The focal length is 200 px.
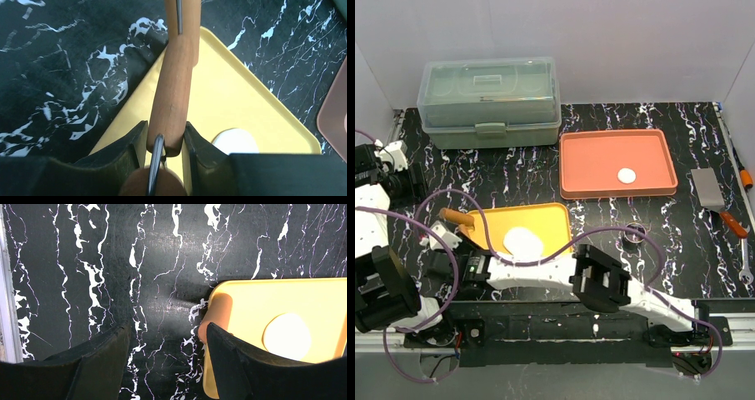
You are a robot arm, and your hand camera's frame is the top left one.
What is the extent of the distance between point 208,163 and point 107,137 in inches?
5.88

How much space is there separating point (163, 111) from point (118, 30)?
125 mm

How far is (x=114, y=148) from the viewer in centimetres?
8.9

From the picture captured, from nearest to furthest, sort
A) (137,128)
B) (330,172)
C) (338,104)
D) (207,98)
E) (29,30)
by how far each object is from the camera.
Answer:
(330,172), (137,128), (29,30), (207,98), (338,104)

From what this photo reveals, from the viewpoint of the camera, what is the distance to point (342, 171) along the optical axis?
3.2cm

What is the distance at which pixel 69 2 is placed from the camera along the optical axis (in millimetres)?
187

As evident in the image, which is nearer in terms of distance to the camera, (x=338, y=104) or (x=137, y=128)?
(x=137, y=128)

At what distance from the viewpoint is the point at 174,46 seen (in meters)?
0.148

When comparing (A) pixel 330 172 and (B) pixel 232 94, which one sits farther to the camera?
(B) pixel 232 94

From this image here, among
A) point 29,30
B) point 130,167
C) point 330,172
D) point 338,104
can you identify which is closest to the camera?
point 330,172

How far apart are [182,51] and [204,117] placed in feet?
0.375

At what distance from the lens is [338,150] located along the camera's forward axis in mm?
345

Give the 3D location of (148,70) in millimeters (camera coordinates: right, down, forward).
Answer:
(-27, -30, 215)

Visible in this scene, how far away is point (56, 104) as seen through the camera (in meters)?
0.180

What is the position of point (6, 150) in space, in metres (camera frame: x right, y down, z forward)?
(-0.143, 0.045, 0.164)

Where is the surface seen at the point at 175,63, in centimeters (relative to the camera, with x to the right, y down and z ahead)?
(0.2, -2.5, 14.0)

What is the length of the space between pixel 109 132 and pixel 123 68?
6.7 cm

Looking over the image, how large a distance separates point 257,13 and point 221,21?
0.068 metres

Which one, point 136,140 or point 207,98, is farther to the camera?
point 207,98

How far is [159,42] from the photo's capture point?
0.222 meters

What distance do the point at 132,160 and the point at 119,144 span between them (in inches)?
0.54

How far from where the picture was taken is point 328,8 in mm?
354

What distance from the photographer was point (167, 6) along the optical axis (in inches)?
6.08
